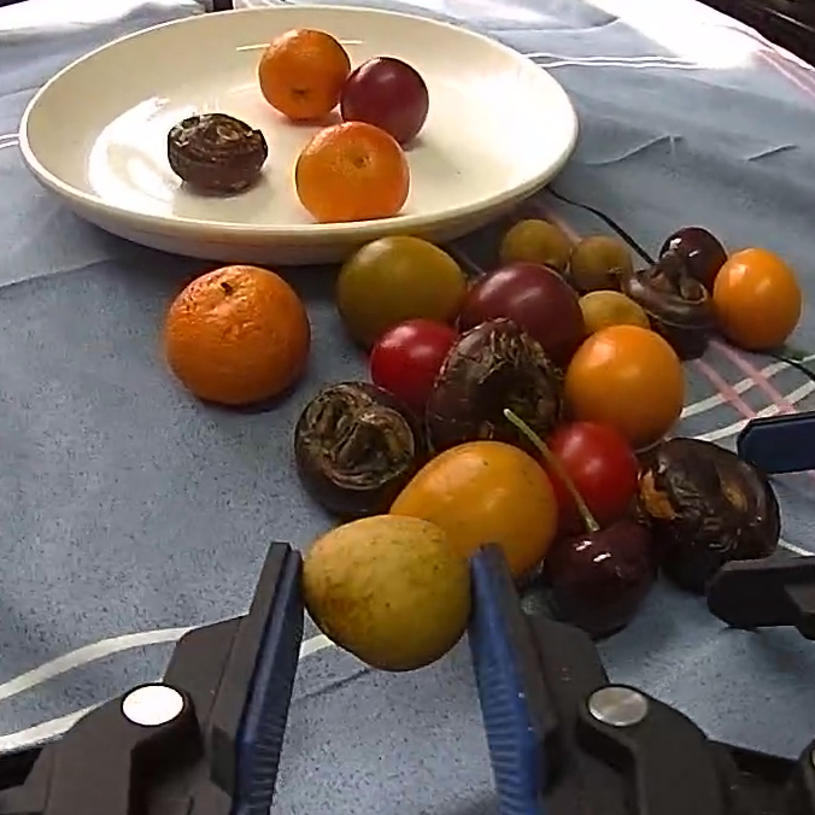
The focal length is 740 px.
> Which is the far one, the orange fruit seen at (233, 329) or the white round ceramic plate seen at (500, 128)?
the white round ceramic plate
